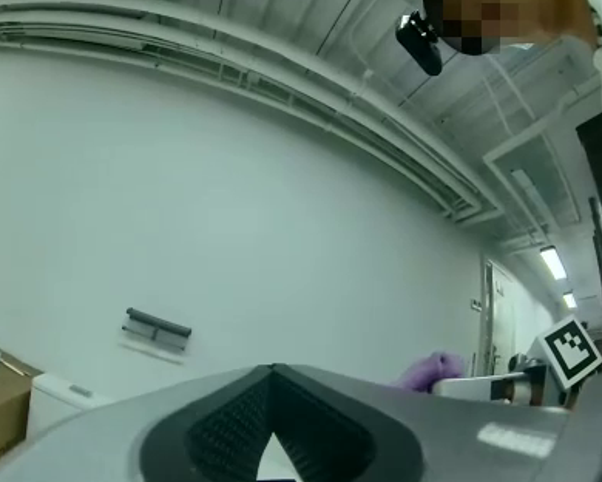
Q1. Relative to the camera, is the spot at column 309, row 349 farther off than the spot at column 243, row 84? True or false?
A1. false

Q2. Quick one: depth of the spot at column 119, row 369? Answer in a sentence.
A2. The distance between the camera and the spot at column 119, row 369 comes out to 0.77 m.

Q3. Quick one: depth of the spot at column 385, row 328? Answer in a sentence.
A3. The distance from the camera to the spot at column 385, row 328 is 1.50 m.

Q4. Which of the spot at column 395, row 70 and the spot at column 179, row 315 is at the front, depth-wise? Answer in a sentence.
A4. Comparing how far the spot at column 395, row 70 and the spot at column 179, row 315 are from the camera, the nearer is the spot at column 179, row 315.

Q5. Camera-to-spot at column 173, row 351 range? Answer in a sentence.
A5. The distance between the lens and the spot at column 173, row 351 is 0.91 m.

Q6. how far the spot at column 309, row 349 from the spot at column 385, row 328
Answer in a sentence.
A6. The distance of the spot at column 309, row 349 from the spot at column 385, row 328 is about 0.59 m.

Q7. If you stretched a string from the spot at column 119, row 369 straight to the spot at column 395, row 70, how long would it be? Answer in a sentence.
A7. The actual distance between the spot at column 119, row 369 and the spot at column 395, row 70 is close to 2.47 m.

